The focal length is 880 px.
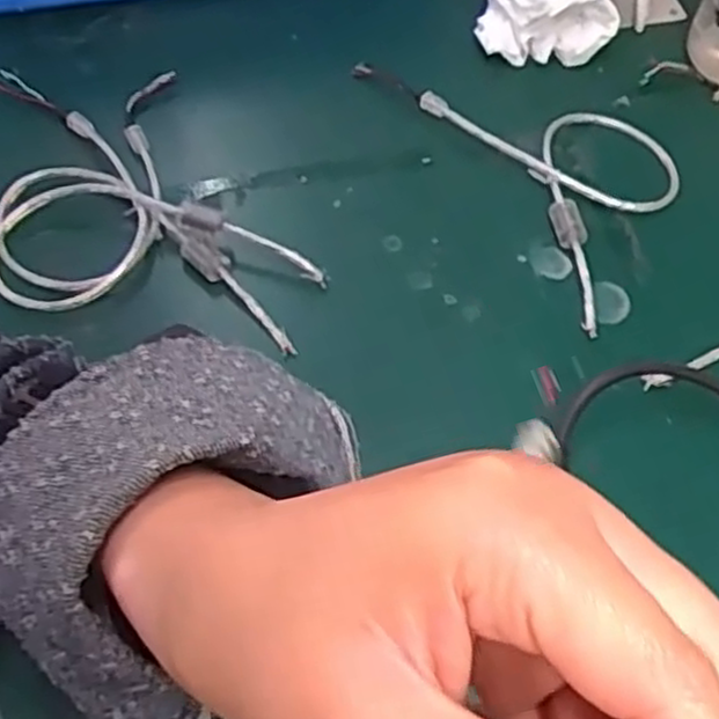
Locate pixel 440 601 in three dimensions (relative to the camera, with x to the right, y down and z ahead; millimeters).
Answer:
(13, 39, 143)

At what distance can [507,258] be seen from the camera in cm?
48.1

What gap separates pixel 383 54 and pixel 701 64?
0.207 meters

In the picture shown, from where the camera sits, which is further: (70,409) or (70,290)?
(70,290)

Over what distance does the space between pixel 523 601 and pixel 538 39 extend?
47.8 cm

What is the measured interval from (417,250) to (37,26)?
279mm

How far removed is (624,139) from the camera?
521mm

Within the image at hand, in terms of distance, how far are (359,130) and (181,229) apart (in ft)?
0.426

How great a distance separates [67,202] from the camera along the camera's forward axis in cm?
47.5

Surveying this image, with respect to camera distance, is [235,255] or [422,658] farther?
[235,255]

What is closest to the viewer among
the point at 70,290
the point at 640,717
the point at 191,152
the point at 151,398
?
the point at 640,717

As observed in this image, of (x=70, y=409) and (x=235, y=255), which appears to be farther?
(x=235, y=255)

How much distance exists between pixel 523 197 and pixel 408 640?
38.6cm

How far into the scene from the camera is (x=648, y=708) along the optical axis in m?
0.130

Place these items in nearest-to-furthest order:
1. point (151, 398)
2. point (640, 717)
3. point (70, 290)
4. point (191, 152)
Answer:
point (640, 717) < point (151, 398) < point (70, 290) < point (191, 152)

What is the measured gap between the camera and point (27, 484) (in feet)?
0.728

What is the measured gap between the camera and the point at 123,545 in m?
0.199

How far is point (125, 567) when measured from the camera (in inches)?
7.68

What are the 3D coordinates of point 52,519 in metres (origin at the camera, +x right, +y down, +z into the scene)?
(-0.074, 0.038, 0.213)

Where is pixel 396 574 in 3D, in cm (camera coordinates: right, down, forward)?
(0.6, 3.5, 14.4)

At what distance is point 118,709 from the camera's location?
230 mm

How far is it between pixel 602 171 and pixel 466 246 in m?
0.100

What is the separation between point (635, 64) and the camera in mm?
549
